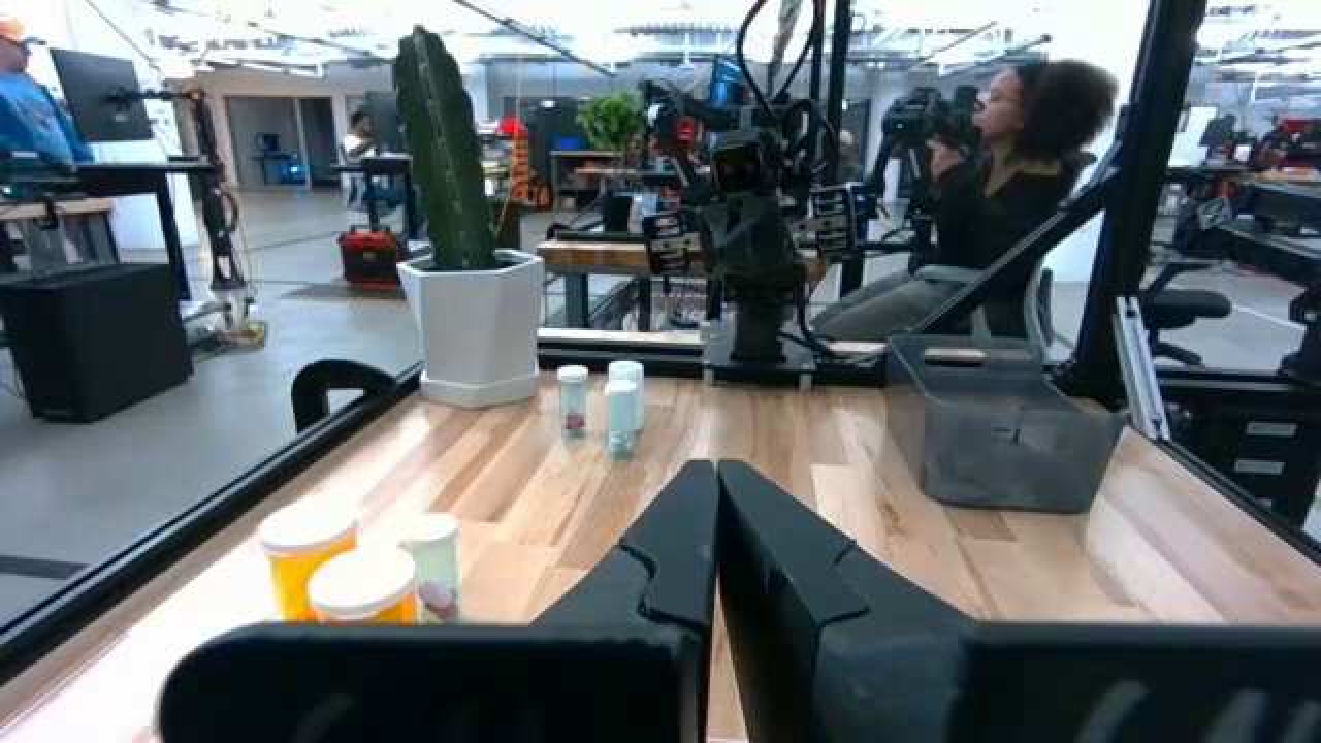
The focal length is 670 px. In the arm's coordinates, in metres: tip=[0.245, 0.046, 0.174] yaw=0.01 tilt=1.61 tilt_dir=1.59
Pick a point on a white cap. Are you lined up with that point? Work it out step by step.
White cap: at (360, 585)
Going straight down, the gripper lands: below the picture
Error right in the picture ≈ -0.147 m
Error up in the picture ≈ 0.154 m
Picture right, in the arm's axes = (cos(yaw), sin(yaw)) = (cos(0.01), sin(0.01)) = (1.000, 0.010)
Picture up, in the arm's axes = (-sin(yaw), cos(yaw)) = (-0.010, 1.000)
Move = error right × picture right + error up × picture up = -0.147 × (1.000, 0.010) + 0.154 × (-0.010, 1.000) = (-0.149, 0.153) m
Target = tip + move = (0.245, 0.046) + (-0.149, 0.153) = (0.096, 0.199) m
Length of the move = √((-0.149)² + 0.153²) = 0.214 m
Lined up (within 0.02 m)? 0.214 ≥ 0.02, so no
